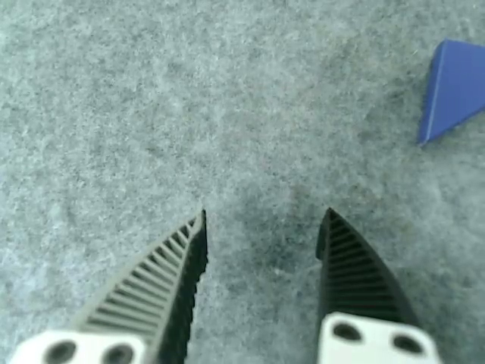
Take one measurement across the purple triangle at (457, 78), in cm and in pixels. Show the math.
Actual size ~ 4.0 cm
Edge pixels: (449, 129), (464, 42)
Size in the image = sqrt((464 - 449)**2 + (129 - 42)**2) = 88 px
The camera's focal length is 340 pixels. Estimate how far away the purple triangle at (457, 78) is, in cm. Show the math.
Depth = focal length * actual size / size in the image = 340 * 4.0 / 88 = 15.5 cm
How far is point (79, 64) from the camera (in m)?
0.179
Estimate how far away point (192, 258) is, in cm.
10.8
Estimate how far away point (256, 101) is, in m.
0.163
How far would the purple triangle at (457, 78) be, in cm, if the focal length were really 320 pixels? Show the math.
Depth = focal length * actual size / size in the image = 320 * 4.0 / 88 = 14.5 cm
